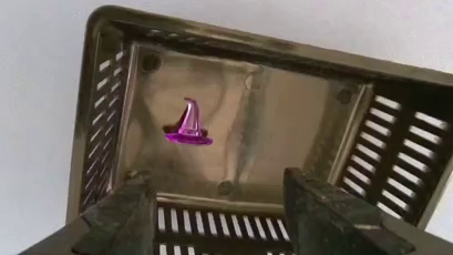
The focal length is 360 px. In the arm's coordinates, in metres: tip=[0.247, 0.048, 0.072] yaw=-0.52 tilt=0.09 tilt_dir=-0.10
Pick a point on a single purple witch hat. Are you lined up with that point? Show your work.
Single purple witch hat: at (186, 122)
Where the gripper would land: (194, 124)
Gap right in the image ≈ -0.004 m
Gap up in the image ≈ 0.001 m
Image right, in the arm's axes = (cos(yaw), sin(yaw)) = (cos(-0.52), sin(-0.52)) = (0.868, -0.497)
Image up, in the arm's axes = (-sin(yaw), cos(yaw)) = (0.497, 0.868)
Move = gap right · image right + gap up · image up = -0.004 · (0.868, -0.497) + 0.001 · (0.497, 0.868) = (-0.003, 0.003) m
New position = tip + move = (0.247, 0.048) + (-0.003, 0.003) = (0.244, 0.051) m
Length of the move = √((-0.003)² + 0.003²) = 0.004 m
Lined up (within 0.02 m)? 0.004 < 0.02, so yes
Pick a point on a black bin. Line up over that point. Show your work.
Black bin: at (276, 142)
Where the gripper would land: (194, 124)
Gap right in the image ≈ 0.044 m
Gap up in the image ≈ -0.013 m
Image right, in the arm's axes = (cos(yaw), sin(yaw)) = (cos(-0.52), sin(-0.52)) = (0.868, -0.497)
Image up, in the arm's axes = (-sin(yaw), cos(yaw)) = (0.497, 0.868)
Move = gap right · image right + gap up · image up = 0.044 · (0.868, -0.497) + (-0.013) · (0.497, 0.868) = (0.032, -0.033) m
New position = tip + move = (0.247, 0.048) + (0.032, -0.033) = (0.279, 0.015) m
Length of the move = √(0.032² + (-0.033)²) = 0.046 m
Already lined up (within 0.02 m)? 0.046 ≥ 0.02, so no
